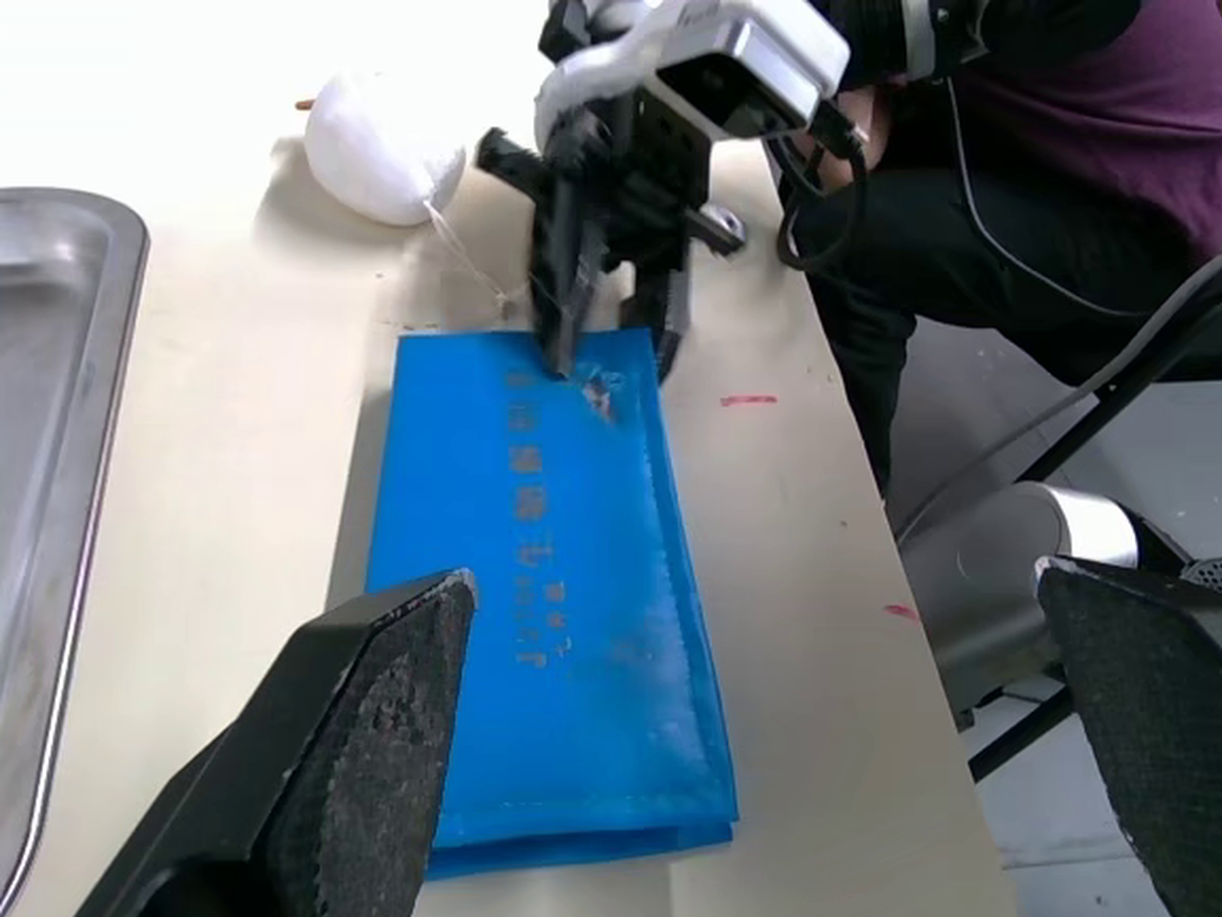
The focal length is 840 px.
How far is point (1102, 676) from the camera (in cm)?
8.8
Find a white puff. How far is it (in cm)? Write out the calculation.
Pixel: (384, 149)
Opposite edges: (353, 207), (417, 81)
Span in pixels = sqrt((417 - 353)^2 + (207 - 81)^2) = 141 px
Actual span ≈ 5.9 cm
Distance = focal length * actual span / span in pixels = 840 * 5.9 / 141 = 35.1 cm
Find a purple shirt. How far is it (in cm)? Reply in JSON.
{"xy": [1146, 117], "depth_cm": 83.2}
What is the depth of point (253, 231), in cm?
33.4
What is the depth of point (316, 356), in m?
0.286
